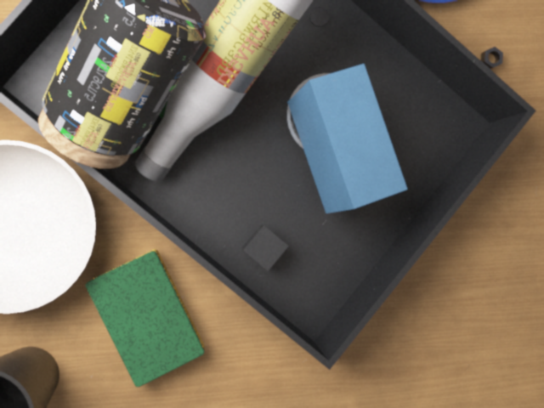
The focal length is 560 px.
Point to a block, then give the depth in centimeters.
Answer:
[346, 140], 46.8 centimeters

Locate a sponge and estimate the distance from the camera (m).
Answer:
[145,318], 0.525 m

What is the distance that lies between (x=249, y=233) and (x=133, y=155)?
13.6 centimetres

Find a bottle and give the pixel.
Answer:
(219, 74)

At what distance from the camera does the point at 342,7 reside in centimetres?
56.8

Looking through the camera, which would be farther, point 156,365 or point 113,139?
point 156,365

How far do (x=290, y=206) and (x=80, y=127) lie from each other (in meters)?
0.22

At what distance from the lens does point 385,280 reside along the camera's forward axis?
0.52 meters

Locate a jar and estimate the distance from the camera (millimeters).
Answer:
(117, 76), 409 millimeters

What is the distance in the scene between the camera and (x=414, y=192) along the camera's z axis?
1.888 ft

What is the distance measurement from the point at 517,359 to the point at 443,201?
7.80 inches

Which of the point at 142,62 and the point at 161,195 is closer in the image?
the point at 142,62

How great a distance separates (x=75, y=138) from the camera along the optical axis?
438 millimetres

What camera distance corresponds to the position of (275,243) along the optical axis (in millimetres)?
530

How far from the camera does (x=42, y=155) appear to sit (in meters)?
0.50

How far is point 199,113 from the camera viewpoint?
472mm

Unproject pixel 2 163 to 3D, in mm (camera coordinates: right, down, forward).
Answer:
(-247, -37, 516)

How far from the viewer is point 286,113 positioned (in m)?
0.56

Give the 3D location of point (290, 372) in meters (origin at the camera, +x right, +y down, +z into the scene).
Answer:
(0.018, 0.169, 0.564)

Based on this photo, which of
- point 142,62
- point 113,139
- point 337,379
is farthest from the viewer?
point 337,379

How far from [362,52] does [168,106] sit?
0.694ft
